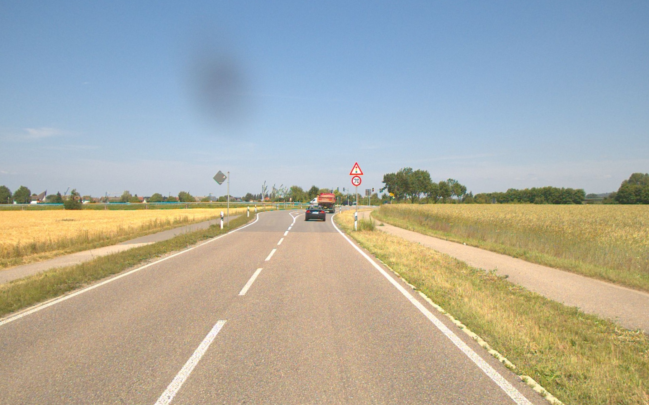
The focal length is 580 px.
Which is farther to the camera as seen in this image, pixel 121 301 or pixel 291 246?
pixel 291 246

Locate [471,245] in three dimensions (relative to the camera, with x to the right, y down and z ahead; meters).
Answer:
(6.75, 1.87, 26.54)

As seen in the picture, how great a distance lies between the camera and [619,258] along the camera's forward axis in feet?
57.5

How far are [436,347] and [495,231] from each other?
24182 millimetres

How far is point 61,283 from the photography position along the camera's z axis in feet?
36.1

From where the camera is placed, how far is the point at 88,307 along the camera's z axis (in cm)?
853

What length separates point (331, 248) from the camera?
19.2 meters

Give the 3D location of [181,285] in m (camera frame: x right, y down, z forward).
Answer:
(-2.62, 1.46, 10.63)

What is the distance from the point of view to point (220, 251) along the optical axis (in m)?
18.0

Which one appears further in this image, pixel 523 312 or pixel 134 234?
pixel 134 234

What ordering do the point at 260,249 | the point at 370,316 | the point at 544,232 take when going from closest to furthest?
the point at 370,316 → the point at 260,249 → the point at 544,232

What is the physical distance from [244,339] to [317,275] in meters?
5.63

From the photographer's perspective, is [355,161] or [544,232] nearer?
[544,232]

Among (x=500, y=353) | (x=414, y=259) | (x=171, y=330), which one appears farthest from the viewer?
(x=414, y=259)

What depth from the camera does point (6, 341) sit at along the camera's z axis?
6.48 metres

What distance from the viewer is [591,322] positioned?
9.00 m

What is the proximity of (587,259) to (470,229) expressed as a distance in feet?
44.4

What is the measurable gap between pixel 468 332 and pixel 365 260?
8502mm

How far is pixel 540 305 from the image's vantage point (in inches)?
378

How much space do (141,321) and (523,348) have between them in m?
4.75

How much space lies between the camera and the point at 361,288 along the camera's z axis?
34.2ft

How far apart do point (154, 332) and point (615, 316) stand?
6.87m

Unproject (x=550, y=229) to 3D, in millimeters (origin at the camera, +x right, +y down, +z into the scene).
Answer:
(9113, 1045, 23330)
